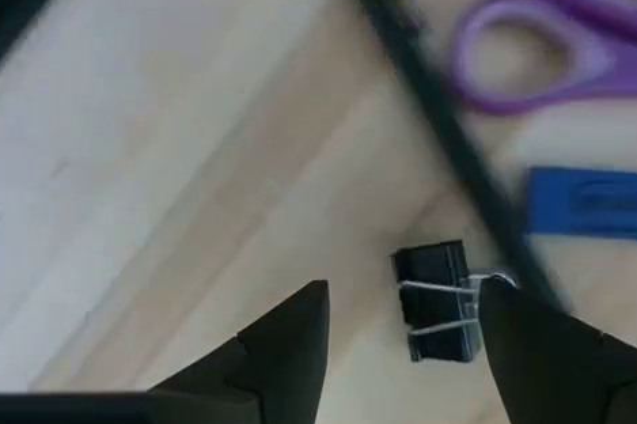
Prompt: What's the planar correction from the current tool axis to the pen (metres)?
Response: right 0.011 meters / up 0.033 meters

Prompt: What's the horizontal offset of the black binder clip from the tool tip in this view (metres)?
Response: right 0.007 meters

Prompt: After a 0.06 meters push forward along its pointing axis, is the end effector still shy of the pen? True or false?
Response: false

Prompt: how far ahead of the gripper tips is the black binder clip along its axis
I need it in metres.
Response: ~0.016 meters

